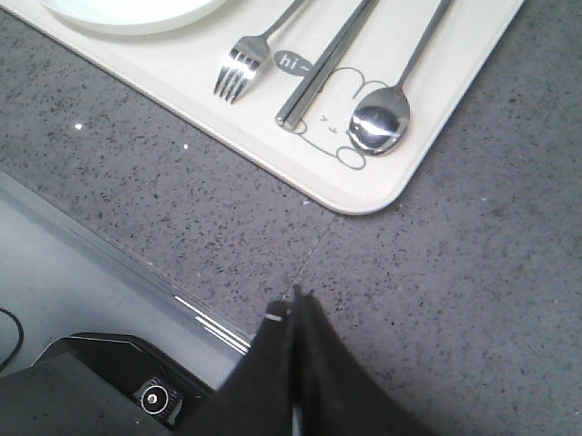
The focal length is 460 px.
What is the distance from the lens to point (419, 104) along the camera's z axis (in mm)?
321

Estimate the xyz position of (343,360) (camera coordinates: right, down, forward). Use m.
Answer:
(0.009, 0.026, 0.085)

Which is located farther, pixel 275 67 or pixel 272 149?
pixel 275 67

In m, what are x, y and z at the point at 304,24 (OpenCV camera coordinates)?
(0.010, -0.144, 0.343)

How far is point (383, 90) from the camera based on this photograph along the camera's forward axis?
1.020ft

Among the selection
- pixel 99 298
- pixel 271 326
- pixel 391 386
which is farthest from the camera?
pixel 99 298

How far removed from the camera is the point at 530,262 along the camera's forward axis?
0.283 m

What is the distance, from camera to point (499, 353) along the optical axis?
263 millimetres

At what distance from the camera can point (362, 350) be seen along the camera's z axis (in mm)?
262

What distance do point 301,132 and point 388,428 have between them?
0.855 feet

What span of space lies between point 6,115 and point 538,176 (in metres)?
0.352

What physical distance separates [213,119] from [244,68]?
0.040 m

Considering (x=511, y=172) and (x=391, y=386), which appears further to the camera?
(x=511, y=172)

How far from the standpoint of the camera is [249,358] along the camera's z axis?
0.282ft

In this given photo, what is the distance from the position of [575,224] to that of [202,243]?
230mm

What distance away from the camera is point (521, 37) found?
34.6 centimetres

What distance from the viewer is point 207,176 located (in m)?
0.298

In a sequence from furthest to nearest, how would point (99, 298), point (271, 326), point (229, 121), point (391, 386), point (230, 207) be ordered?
point (99, 298) → point (229, 121) → point (230, 207) → point (391, 386) → point (271, 326)

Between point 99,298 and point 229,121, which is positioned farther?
point 99,298

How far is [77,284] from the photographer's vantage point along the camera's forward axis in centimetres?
100.1

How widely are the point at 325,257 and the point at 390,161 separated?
0.078 metres

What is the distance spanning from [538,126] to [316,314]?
0.920 ft

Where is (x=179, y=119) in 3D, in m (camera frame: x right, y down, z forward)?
(-0.075, -0.067, 0.314)
